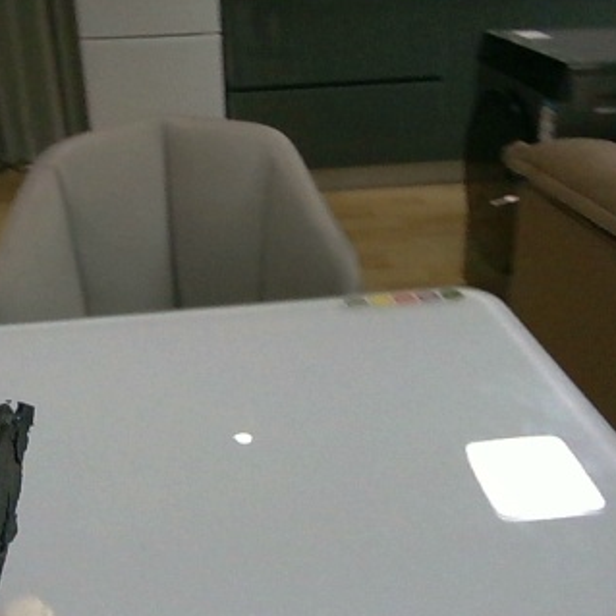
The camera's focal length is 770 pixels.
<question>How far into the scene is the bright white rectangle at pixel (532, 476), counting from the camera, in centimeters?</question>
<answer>That's 60.0 cm.</answer>
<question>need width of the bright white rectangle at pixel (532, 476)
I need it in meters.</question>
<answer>roughly 0.083 m</answer>
